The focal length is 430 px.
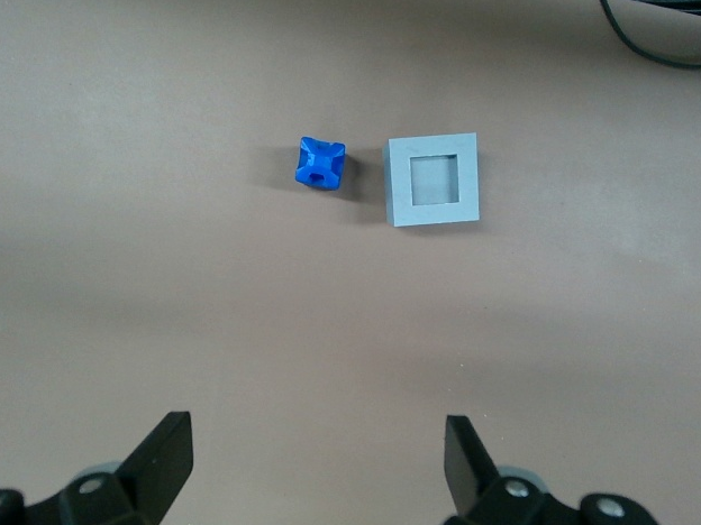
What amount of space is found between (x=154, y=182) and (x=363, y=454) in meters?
0.433

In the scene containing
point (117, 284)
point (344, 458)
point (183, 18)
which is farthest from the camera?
point (344, 458)

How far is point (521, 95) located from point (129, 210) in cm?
49.0

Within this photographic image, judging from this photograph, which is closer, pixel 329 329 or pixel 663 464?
pixel 329 329

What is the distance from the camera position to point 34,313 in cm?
52.9

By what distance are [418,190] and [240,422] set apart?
36.7cm

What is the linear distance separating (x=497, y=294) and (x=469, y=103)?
23.7cm

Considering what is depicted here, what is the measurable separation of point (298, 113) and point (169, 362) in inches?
13.65

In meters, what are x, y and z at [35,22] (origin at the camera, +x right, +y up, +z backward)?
(-0.356, 0.271, -0.489)

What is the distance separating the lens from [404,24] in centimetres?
50.2

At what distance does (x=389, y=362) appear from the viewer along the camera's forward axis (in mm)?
553

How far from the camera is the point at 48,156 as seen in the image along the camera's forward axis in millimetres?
508

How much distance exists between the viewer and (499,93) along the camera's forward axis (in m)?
0.516

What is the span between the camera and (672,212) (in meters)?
0.539

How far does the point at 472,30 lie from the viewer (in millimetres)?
506

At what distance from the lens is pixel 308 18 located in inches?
19.63

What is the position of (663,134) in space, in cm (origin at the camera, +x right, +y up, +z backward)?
(38.6, 15.9, -52.7)

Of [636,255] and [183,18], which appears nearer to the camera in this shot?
[183,18]

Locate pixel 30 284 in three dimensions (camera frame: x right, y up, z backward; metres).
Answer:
(-0.389, -0.027, -0.525)

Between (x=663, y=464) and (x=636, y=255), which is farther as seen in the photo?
(x=663, y=464)

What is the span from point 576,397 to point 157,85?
0.653 m

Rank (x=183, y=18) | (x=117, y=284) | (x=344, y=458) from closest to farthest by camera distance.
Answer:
1. (x=183, y=18)
2. (x=117, y=284)
3. (x=344, y=458)

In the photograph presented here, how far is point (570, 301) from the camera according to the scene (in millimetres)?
550
